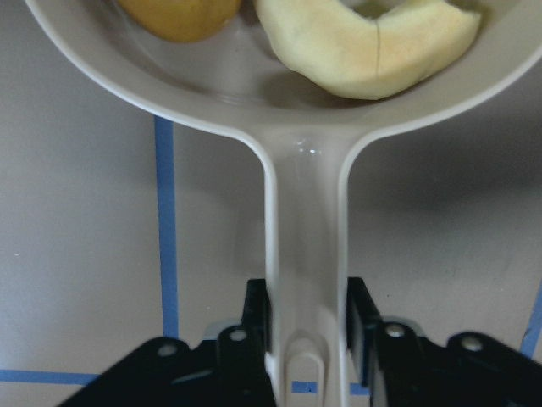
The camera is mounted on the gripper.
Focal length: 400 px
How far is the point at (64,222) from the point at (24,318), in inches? ~2.9 inches
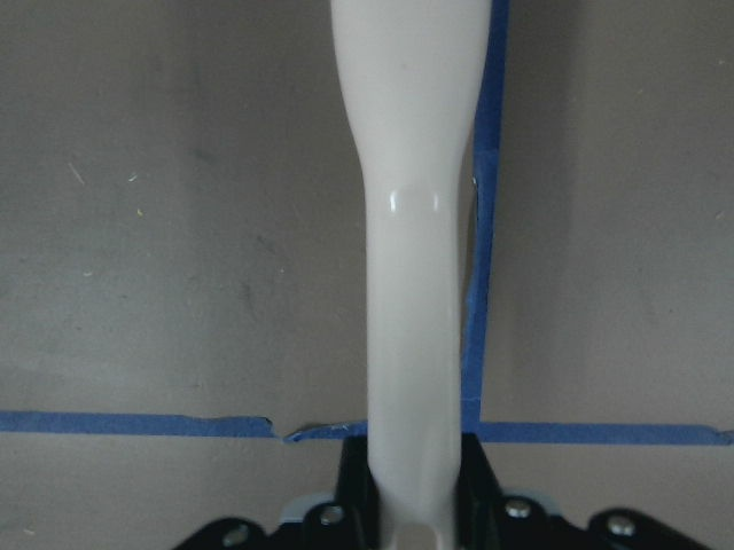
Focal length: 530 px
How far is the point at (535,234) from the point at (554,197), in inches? ~0.6 inches
